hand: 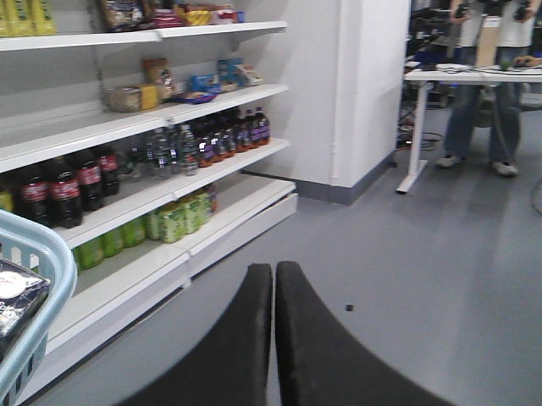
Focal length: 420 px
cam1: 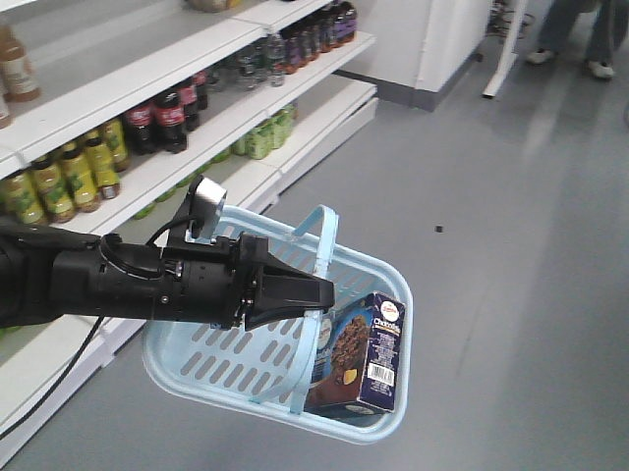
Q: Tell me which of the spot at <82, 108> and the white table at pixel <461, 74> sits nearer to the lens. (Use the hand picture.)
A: spot at <82, 108>
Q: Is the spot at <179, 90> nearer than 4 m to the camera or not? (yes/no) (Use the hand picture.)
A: yes
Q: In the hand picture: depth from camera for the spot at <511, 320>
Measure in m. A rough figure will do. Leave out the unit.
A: 1.5
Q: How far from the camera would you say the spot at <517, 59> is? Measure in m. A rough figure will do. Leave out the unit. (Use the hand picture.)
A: 2.5
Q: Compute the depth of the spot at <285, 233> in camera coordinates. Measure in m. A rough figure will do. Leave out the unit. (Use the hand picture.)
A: 2.2
